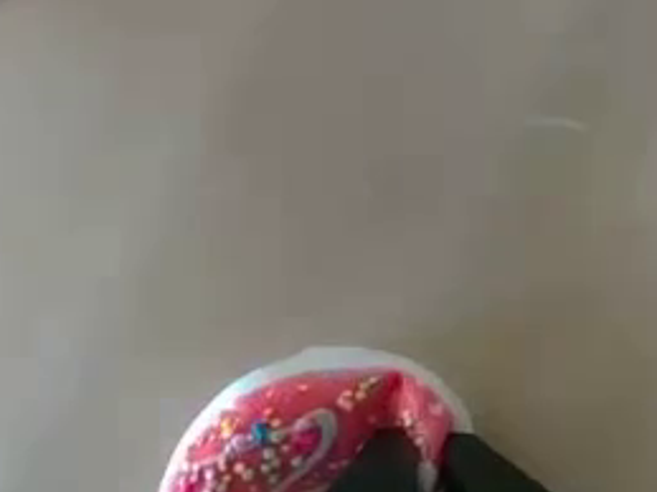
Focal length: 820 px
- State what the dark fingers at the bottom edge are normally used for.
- They are normally used for gripping and holding objects.
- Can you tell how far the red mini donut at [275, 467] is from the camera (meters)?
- ~0.098 m
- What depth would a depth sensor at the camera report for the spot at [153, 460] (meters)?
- ~0.113 m
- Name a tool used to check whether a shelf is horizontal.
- A spirit level
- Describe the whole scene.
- A rounded item with a white rim and a pinkish-red, speckled surface sits at the bottom of the view, with dark gripper fingers against it. The rest of the view is a plain grey-beige surface with little else on it.
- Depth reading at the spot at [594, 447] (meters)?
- ~0.101 m
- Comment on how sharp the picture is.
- The picture is blurry and low in detail, with visible compression blocks.
